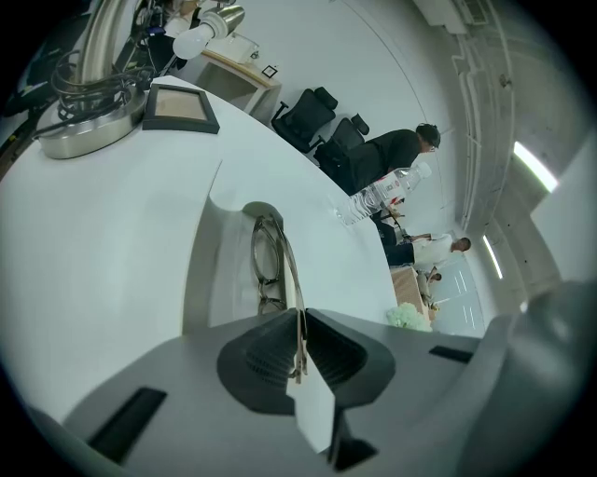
estimated 3D distance, the point at 325,117 to the point at 324,238: 1.984 m
the point at 419,205 distance from lens: 2.853 m
farther from viewpoint the point at 401,313 vs the point at 246,173: The point at 401,313
greater camera distance (the point at 190,180, the point at 324,238): The point at 324,238
distance camera to the point at 325,117: 1.445 m
